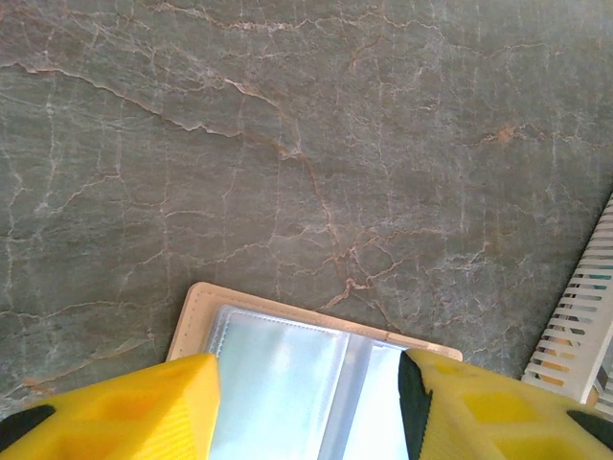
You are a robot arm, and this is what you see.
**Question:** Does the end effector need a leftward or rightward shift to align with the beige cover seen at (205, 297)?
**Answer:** left

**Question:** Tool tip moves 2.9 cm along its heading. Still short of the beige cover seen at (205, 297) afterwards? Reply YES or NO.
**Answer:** YES

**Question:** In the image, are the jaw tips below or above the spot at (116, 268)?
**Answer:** below

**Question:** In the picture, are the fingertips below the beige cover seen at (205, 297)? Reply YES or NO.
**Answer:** YES

